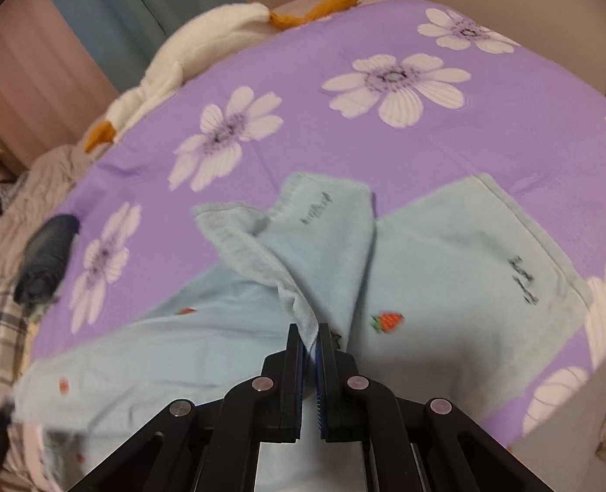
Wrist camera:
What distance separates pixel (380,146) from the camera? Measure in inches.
10.5 inches
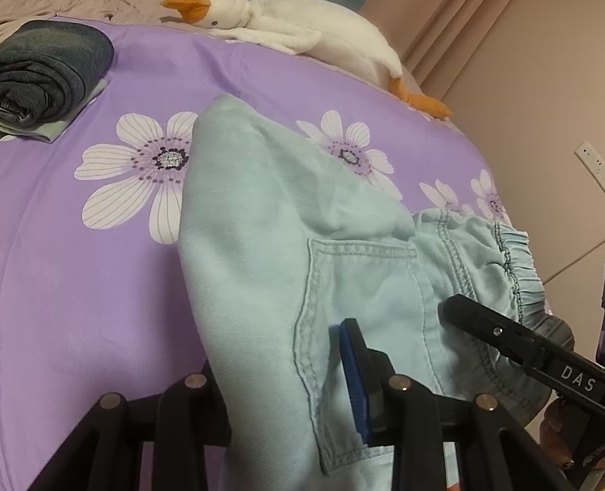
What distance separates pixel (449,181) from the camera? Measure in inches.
28.0 inches
